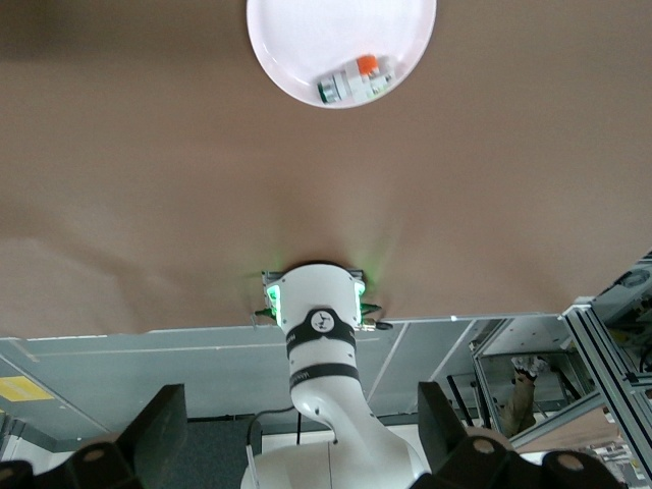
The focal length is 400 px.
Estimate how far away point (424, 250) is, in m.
0.718
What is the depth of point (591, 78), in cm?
47.9
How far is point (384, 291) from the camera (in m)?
0.816
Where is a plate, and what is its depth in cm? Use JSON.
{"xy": [304, 40], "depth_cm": 40.8}
